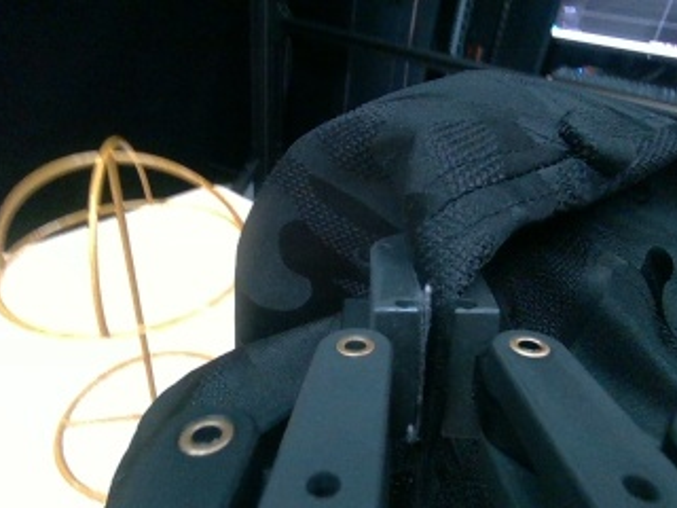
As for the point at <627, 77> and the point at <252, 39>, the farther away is the point at <252, 39>.
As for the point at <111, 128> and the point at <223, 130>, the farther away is the point at <223, 130>.
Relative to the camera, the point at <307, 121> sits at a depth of 1.69 metres.
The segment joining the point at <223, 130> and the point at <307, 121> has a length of 0.30 metres.
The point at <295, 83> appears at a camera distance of 1.65 metres.
